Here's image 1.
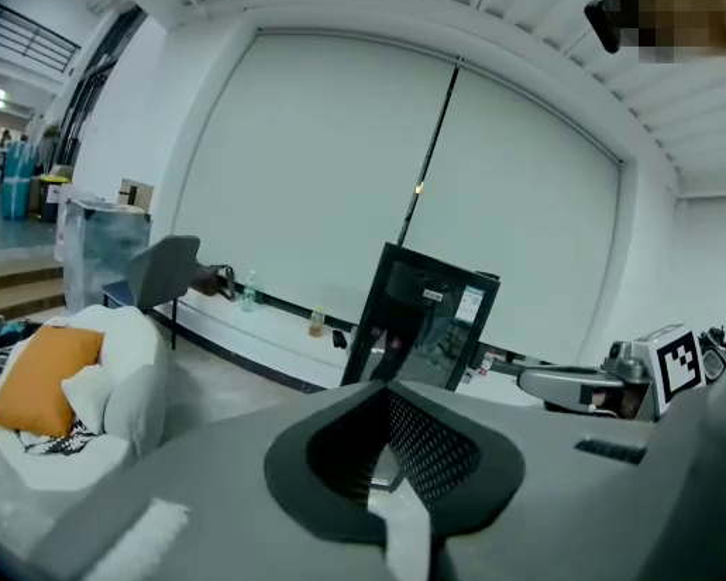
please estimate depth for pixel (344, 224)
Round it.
1.3 metres.
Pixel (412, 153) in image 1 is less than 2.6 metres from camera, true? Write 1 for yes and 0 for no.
1
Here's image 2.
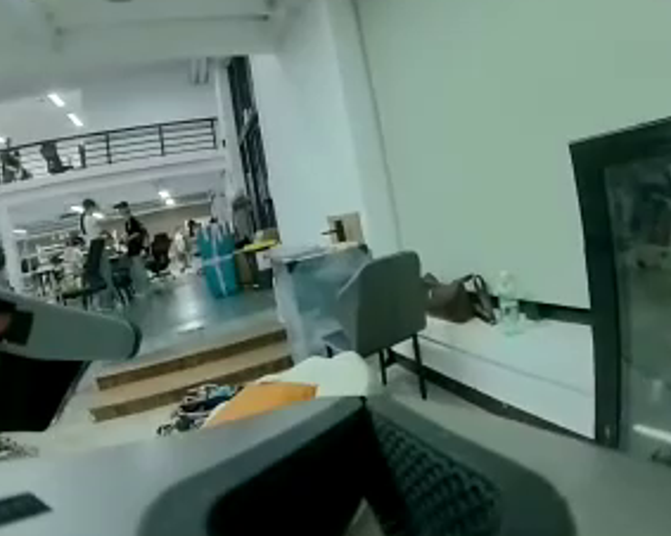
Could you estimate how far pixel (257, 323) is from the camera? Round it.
2.9 metres.
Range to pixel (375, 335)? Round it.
1.5 metres.
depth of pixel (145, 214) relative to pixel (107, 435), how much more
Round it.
3.1 metres.
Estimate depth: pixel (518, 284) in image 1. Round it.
1.3 metres.
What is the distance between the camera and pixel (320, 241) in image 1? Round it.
1.3 metres.
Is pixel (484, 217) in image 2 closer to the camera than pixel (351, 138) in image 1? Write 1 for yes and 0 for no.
0
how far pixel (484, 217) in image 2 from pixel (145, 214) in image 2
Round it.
5.1 metres.
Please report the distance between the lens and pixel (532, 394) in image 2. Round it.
1.2 metres.
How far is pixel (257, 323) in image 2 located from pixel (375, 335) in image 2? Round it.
1.7 metres.
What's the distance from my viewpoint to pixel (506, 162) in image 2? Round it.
1.3 metres.
